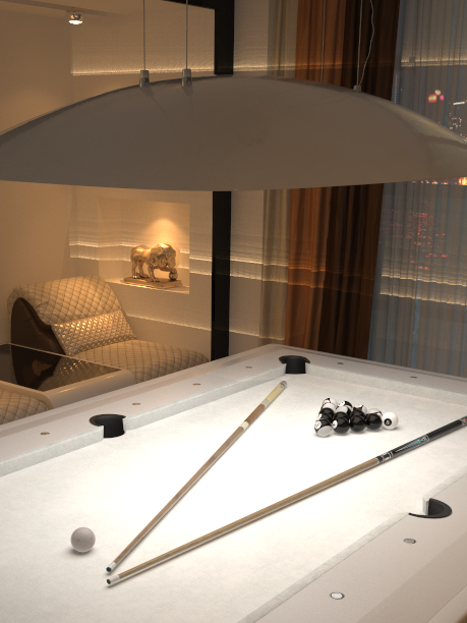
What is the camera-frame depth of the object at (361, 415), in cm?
298.6
